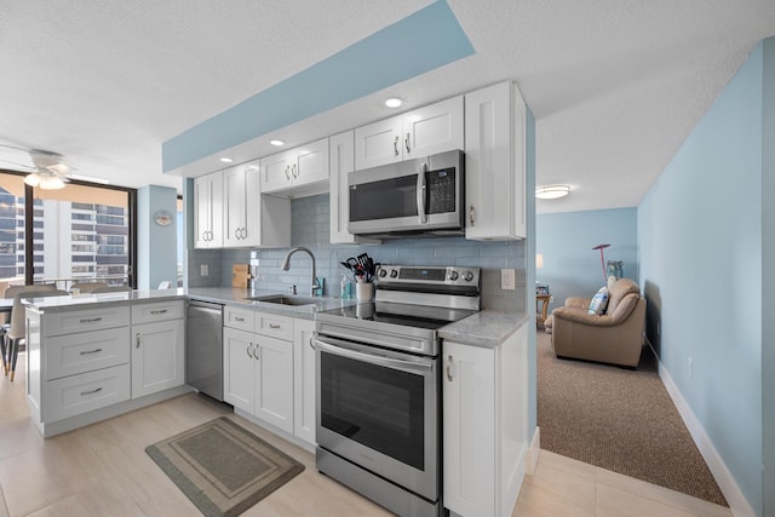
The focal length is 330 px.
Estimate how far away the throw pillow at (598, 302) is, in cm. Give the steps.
Opposite edges: (604, 285), (594, 315)
Real size ≈ 40.5 cm
Apparent size = √((604 - 594)² + (315 - 285)²) = 32 px
Depth = focal length · real size / apparent size = 330 · 40.5 / 32 = 417.7 cm
